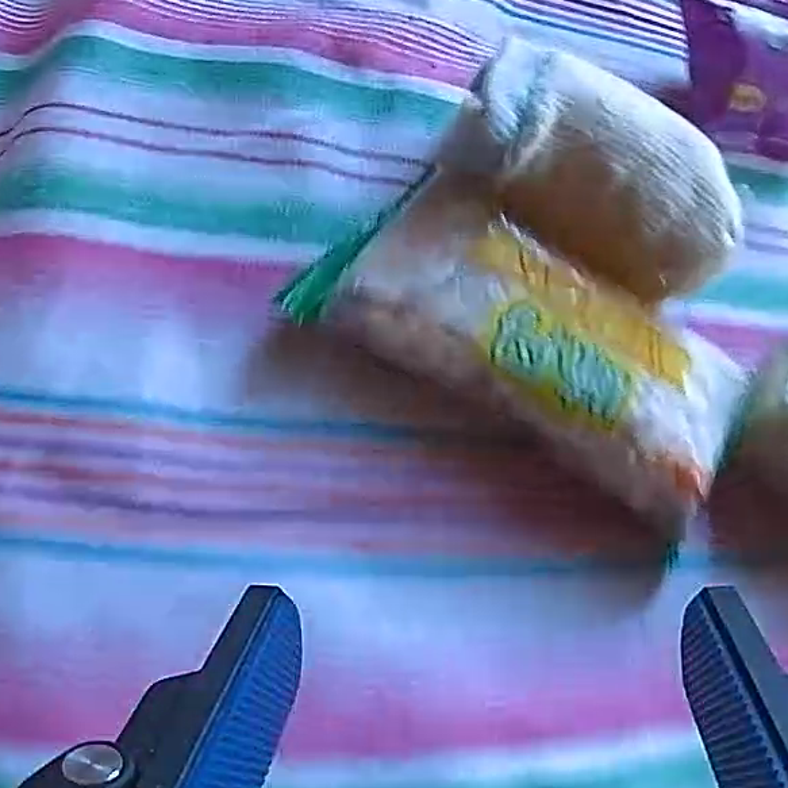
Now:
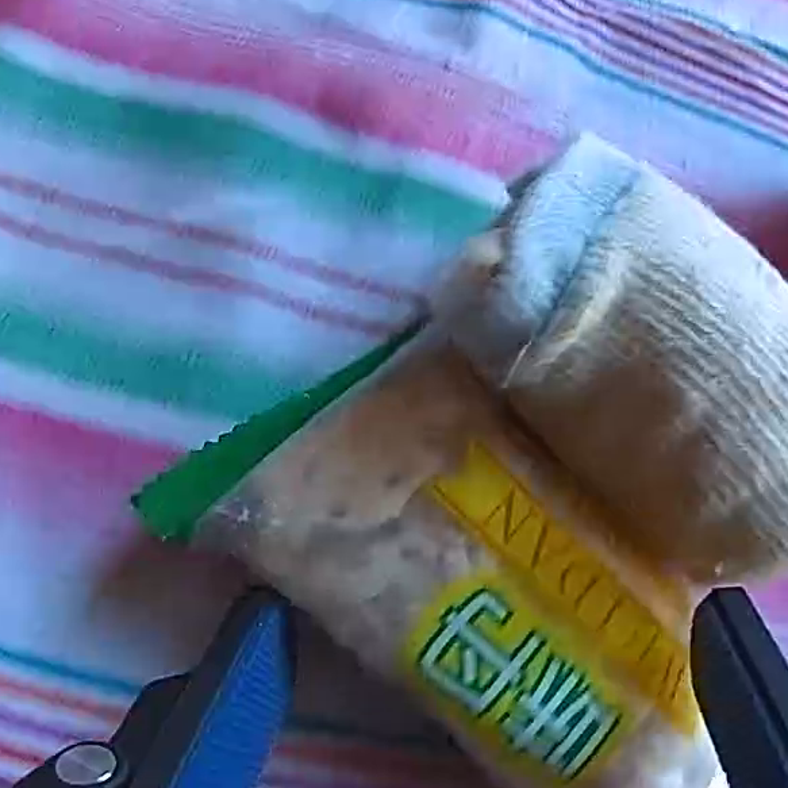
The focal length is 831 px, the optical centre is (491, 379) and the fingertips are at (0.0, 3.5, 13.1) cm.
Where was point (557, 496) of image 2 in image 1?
[548, 249]
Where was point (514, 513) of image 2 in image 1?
[525, 260]
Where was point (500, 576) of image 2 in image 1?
[528, 297]
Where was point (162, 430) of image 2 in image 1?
[279, 255]
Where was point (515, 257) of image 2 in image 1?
[491, 101]
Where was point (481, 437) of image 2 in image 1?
[491, 219]
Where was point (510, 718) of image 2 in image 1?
[558, 382]
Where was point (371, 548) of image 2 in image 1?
[440, 296]
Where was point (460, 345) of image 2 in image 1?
[465, 164]
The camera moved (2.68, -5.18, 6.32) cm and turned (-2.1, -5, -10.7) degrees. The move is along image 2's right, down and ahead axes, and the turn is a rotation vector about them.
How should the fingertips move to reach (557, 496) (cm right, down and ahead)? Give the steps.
Same point in image 1: (548, 249)
Lens distortion: small
Corrected for the turn = (548, 249) rotated by (2.1, 5, 10.7) degrees = (648, 236)
Disparity in y = 236 - 496 = -260 px
Pixels from centre = 236 - 379 = -143 px
Depth = (focal length · move down - pixels from centre · move ahead) / disparity = (831 · (-5.18) - (-143) · 6.32) / (-260) = (-4304.58 - (-903.76)) / (-260) = -3400.82 / (-260) = 13.1 cm
Right of the camera = (x - centre x) · depth / focal length = (557 - 491) · 13.1 / 831 = 1.0 cm
Down from the camera = (y - centre y) · depth / focal length = (496 - 379) · 13.1 / 831 = 1.8 cm
From the fingertips = (right, down, depth) - fingertips = (1.0, 1.8, 13.1) - (0.0, 3.5, 13.1) = (1.0, -1.7, 0.0) cm
Between the fingers? maybe
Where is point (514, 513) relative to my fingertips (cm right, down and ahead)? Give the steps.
Same point in image 1: (525, 260)
Lens distortion: small
Corrected for the turn = (525, 260) rotated by (2.1, 5, 10.7) degrees = (623, 243)
Disparity in y = 243 - 513 = -270 px
Pixels from centre = 243 - 379 = -136 px
Depth = (focal length · move down - pixels from centre · move ahead) / disparity = (831 · (-5.18) - (-136) · 6.32) / (-270) = (-4304.58 - (-859.52)) / (-270) = -3445.06 / (-270) = 12.8 cm
Right of the camera = (x - centre x) · depth / focal length = (514 - 491) · 12.8 / 831 = 0.4 cm
Down from the camera = (y - centre y) · depth / focal length = (513 - 379) · 12.8 / 831 = 2.1 cm
From the fingertips = (right, down, depth) - fingertips = (0.4, 2.1, 12.8) - (0.0, 3.5, 13.1) = (0.4, -1.4, -0.3) cm
Between the fingers? maybe
